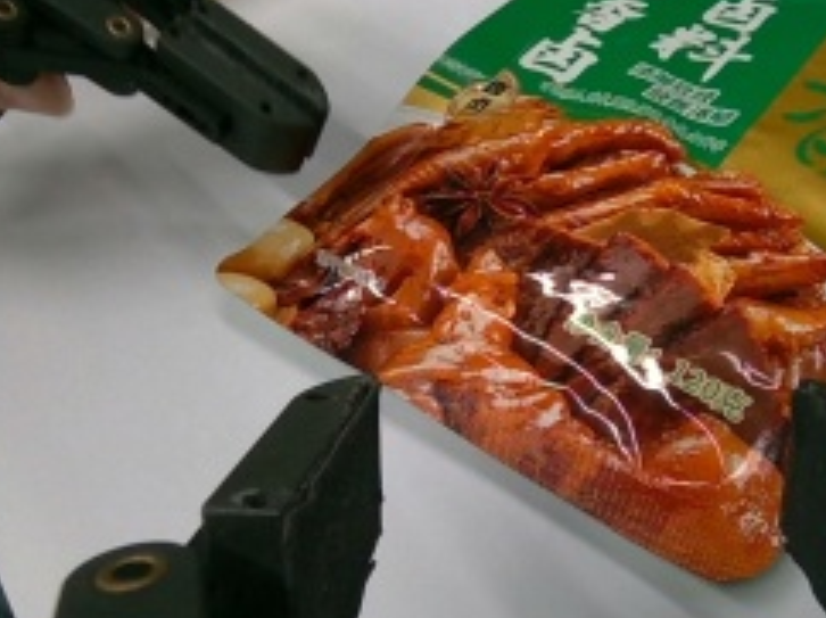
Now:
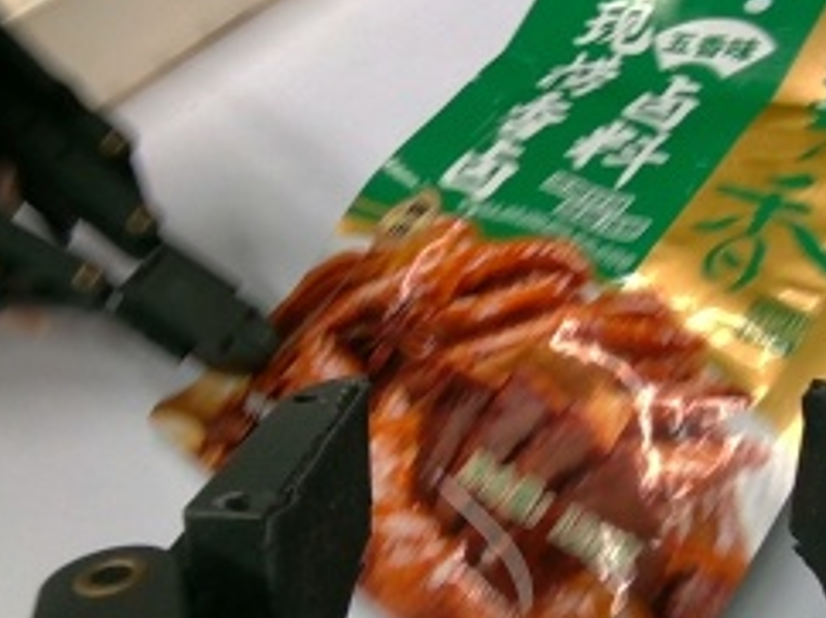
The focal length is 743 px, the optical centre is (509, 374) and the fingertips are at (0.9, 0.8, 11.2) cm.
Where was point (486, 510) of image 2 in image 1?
[592, 360]
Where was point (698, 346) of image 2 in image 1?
[798, 221]
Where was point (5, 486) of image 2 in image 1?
[67, 361]
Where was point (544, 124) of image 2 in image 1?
[623, 19]
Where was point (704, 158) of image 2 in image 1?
[790, 57]
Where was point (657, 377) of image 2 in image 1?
[758, 247]
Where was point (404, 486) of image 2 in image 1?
[502, 339]
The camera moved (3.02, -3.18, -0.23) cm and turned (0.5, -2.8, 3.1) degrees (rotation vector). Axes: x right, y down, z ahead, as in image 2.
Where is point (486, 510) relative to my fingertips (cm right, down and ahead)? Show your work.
In image 1: (592, 360)
Lens distortion: small
With the camera's turn undone = (592, 360) rotated by (-0.5, 2.8, -3.1) degrees = (628, 361)
Disparity in y = 361 - 510 = -149 px
Pixels from centre = 361 - 374 = -13 px
Depth = (focal length · move down - pixels from centre · move ahead) / disparity = (743 · (-3.18) - (-13) · (-0.23)) / (-149) = (-2362.74 - 2.99) / (-149) = -2365.73 / (-149) = 15.9 cm
Right of the camera = (x - centre x) · depth / focal length = (486 - 509) · 15.9 / 743 = -0.5 cm
Down from the camera = (y - centre y) · depth / focal length = (510 - 374) · 15.9 / 743 = 2.9 cm
Offset = (right, down, depth) - fingertips = (-0.5, 2.9, 15.9) - (0.9, 0.8, 11.2) = (-1.4, 2.1, 4.7) cm
Between the fingers? no
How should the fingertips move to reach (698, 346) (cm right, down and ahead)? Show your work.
In image 1: (798, 221)
Lens distortion: small
With the camera's turn undone = (798, 221) rotated by (-0.5, 2.8, -3.1) degrees = (831, 208)
Disparity in y = 208 - 346 = -138 px
Pixels from centre = 208 - 374 = -166 px
Depth = (focal length · move down - pixels from centre · move ahead) / disparity = (743 · (-3.18) - (-166) · (-0.23)) / (-138) = (-2362.74 - 38.18) / (-138) = -2400.92 / (-138) = 17.4 cm
Right of the camera = (x - centre x) · depth / focal length = (698 - 509) · 17.4 / 743 = 4.4 cm
Down from the camera = (y - centre y) · depth / focal length = (346 - 374) · 17.4 / 743 = -0.7 cm
Offset = (right, down, depth) - fingertips = (4.4, -0.7, 17.4) - (0.9, 0.8, 11.2) = (3.5, -1.5, 6.2) cm
Between the fingers? no
